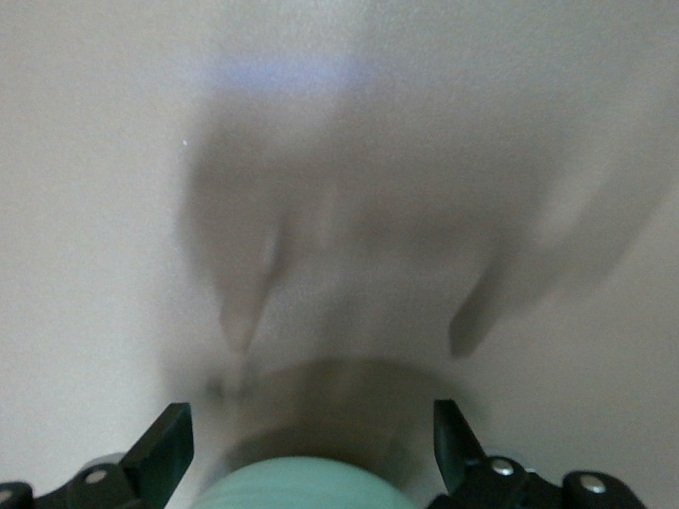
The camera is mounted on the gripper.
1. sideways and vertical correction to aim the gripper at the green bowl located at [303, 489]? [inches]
0.1 left; 1.1 down
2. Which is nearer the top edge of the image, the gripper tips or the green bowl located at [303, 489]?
the gripper tips
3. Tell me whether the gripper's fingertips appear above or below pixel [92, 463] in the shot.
above
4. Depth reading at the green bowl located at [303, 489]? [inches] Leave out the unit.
6.1
